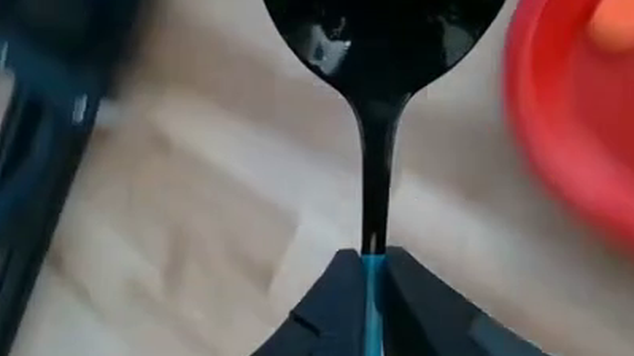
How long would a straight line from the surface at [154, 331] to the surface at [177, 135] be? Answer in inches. 5 in
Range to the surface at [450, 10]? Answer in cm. 9 cm
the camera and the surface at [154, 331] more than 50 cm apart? No
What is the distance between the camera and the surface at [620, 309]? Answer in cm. 19 cm
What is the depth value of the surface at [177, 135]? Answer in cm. 32 cm
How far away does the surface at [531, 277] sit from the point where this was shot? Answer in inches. 8 in
